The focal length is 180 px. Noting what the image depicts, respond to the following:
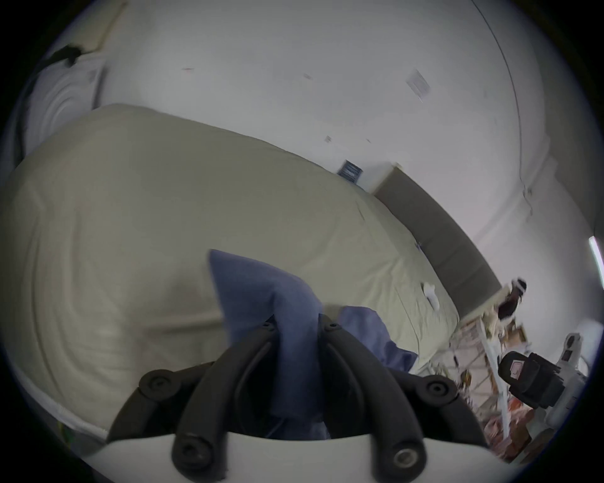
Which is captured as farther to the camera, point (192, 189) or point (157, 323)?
point (192, 189)

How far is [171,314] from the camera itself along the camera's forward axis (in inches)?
7.12

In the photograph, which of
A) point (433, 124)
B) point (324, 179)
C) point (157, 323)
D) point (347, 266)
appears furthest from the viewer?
point (433, 124)

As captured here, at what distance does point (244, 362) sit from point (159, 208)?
34.8cm

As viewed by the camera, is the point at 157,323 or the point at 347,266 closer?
the point at 157,323

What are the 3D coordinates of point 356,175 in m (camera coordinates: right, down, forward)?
(0.417, -0.521, 1.286)

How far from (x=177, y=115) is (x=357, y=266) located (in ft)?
3.84

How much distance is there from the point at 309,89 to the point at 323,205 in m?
0.74

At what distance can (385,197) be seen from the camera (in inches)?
48.29

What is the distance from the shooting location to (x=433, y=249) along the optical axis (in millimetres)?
846

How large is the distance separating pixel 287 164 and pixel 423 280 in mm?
835

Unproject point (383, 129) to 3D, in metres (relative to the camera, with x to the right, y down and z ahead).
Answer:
(0.584, -0.811, 1.030)

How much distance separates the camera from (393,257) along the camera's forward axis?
67.0 cm

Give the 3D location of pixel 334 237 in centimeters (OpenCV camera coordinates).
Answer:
(9.6, -1.4, 52.9)

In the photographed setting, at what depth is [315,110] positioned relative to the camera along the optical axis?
0.88m

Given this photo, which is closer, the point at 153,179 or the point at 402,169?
the point at 153,179

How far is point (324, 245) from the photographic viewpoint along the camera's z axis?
473mm

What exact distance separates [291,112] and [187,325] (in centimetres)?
109.3

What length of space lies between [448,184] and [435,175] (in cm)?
34.3

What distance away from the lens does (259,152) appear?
0.72 m

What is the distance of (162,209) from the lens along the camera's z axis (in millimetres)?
272

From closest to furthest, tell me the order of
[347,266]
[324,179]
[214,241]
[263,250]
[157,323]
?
[157,323], [214,241], [263,250], [347,266], [324,179]

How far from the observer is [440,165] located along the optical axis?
4.409 feet
